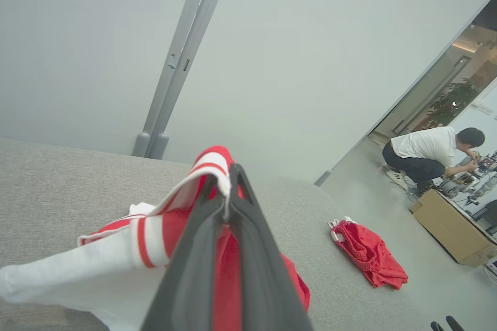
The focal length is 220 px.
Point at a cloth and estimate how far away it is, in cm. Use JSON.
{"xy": [355, 238], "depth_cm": 49.5}
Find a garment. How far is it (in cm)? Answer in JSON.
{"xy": [427, 144], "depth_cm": 270.4}
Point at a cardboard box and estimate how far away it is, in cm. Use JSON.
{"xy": [457, 239], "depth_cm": 181.5}
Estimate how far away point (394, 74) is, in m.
0.893
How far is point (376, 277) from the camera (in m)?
0.454
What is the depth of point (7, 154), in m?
0.313
